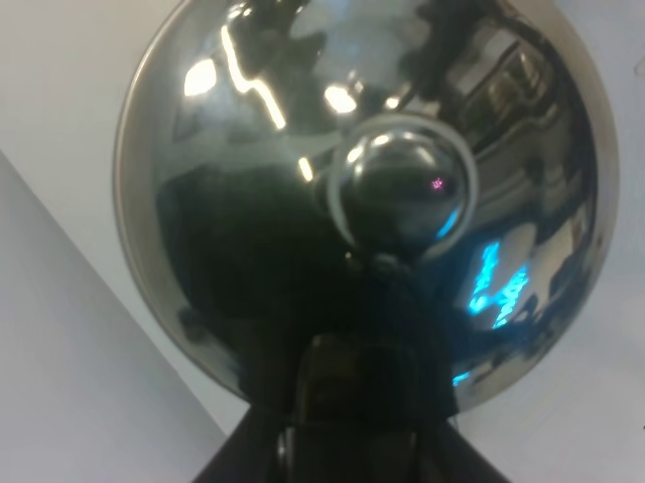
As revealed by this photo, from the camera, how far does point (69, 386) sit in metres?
0.388

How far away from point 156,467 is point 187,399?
0.056 meters

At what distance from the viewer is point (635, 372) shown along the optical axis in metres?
0.234

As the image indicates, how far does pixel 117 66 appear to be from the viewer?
0.269 m

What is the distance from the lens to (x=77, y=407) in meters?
0.392

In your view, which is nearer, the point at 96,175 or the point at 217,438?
the point at 96,175

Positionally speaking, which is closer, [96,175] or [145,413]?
[96,175]

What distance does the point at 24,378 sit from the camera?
380 mm

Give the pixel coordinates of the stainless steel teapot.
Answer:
(251, 201)

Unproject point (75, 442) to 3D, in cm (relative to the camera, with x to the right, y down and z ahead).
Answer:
(-15.8, 13.1, 39.8)

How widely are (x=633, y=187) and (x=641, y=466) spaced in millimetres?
142

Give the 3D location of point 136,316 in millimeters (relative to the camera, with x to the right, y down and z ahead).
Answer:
(-111, 47, 371)

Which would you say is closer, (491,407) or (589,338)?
(589,338)

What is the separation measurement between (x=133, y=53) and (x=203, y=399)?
22.5cm

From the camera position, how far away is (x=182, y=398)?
397mm

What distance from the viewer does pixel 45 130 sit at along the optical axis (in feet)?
1.054

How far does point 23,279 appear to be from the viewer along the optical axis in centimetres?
36.8

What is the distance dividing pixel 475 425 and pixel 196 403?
18.2 centimetres
